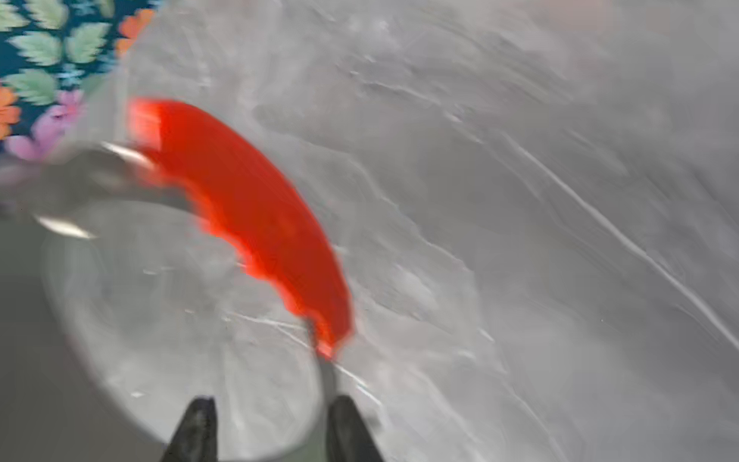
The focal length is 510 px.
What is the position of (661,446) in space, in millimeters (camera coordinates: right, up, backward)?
(144, -98, -321)

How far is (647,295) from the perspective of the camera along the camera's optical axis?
1.153ft

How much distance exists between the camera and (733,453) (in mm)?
313

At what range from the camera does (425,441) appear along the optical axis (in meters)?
0.352

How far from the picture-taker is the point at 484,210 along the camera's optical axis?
1.324 ft

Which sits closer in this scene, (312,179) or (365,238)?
(365,238)

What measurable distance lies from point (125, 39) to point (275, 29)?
340 millimetres

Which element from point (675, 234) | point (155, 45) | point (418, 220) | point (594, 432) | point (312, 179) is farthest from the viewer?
point (155, 45)

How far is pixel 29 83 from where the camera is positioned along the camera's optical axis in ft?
2.106

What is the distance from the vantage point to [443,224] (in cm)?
40.9

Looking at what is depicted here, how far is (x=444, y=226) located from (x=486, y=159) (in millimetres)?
62

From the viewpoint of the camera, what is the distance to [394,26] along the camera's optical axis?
1.696 ft

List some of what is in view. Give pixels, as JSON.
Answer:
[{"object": "keyring", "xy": [238, 210]}]

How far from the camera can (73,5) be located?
2.157 ft

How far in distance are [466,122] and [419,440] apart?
0.750 feet

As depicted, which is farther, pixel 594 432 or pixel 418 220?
pixel 418 220

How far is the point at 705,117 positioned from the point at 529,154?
0.108 metres

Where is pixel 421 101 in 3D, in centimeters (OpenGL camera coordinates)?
(4.5, 11.2, -46.4)
